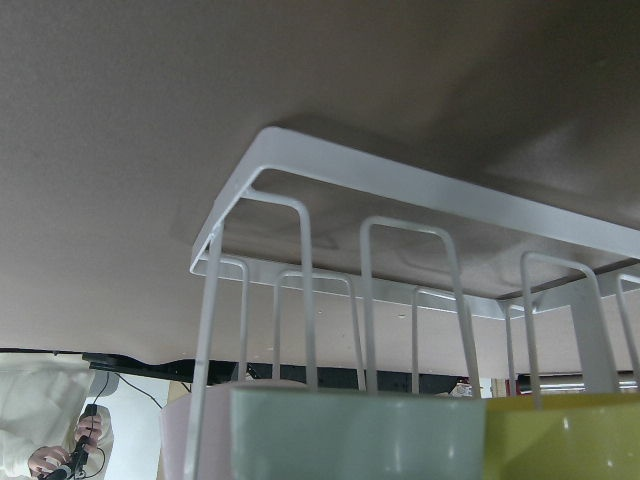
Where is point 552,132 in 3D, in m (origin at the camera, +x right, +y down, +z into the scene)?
(0.073, -0.035, 0.145)

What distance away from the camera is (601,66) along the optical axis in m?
0.12

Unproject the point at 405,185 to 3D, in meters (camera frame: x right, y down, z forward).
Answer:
(0.030, -0.020, 0.164)

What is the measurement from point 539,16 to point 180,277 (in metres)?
0.26

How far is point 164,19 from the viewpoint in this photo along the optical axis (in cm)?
10.9

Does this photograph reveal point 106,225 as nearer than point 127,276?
Yes

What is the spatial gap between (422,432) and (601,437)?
56 millimetres

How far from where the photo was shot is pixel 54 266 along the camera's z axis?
296 mm

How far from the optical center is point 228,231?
231mm

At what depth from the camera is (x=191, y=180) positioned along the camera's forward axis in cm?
18.3

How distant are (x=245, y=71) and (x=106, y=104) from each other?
47 mm

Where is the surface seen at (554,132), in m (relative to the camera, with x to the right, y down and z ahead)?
(0.073, -0.035, 0.145)

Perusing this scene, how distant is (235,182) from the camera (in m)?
0.17

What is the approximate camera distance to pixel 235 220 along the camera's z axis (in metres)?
0.22

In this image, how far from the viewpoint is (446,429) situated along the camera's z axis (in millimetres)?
121

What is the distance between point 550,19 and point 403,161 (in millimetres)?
67

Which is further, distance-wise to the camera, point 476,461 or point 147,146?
point 147,146

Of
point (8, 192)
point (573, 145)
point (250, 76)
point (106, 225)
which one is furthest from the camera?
point (106, 225)

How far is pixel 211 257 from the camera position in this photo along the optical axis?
201 mm

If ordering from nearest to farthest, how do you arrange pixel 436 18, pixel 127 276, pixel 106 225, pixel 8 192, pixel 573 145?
pixel 436 18 → pixel 573 145 → pixel 8 192 → pixel 106 225 → pixel 127 276

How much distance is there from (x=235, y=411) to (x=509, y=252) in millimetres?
173

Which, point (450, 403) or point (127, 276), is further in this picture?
point (127, 276)

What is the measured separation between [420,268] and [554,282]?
0.09m
